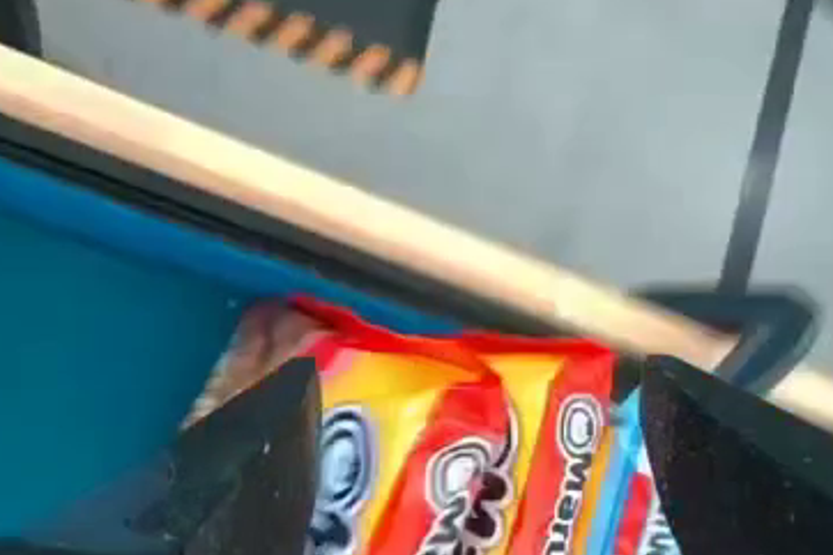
Before approaching the red-and-orange packet near (461, 493), the arm must first move 1 mm left and 57 mm down.
The approach-axis offset between the TCP and the red-and-orange packet near (461, 493) is 47 mm.
